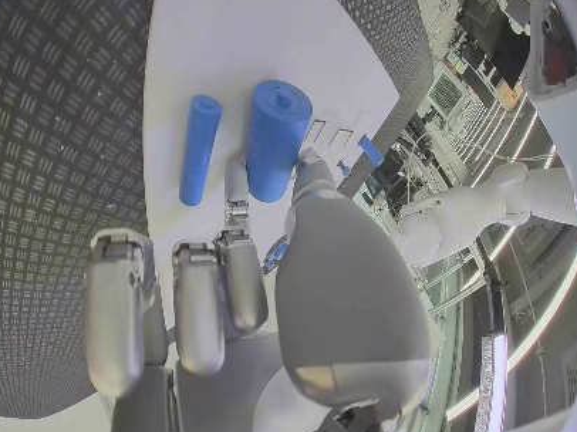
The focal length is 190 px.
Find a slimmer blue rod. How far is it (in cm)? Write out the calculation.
Position in the image: (199, 147)
Endpoints: (189, 205), (207, 97)
Size in pixels = sqrt((207 - 189)^2 + (205 - 97)^2) = 109 px
Actual size ≈ 4.9 cm
Depth = focal length * actual size / size in pixels = 190 * 4.9 / 109 = 8.5 cm
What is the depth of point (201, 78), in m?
0.076
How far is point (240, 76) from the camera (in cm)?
8.8
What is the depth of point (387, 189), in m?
1.611
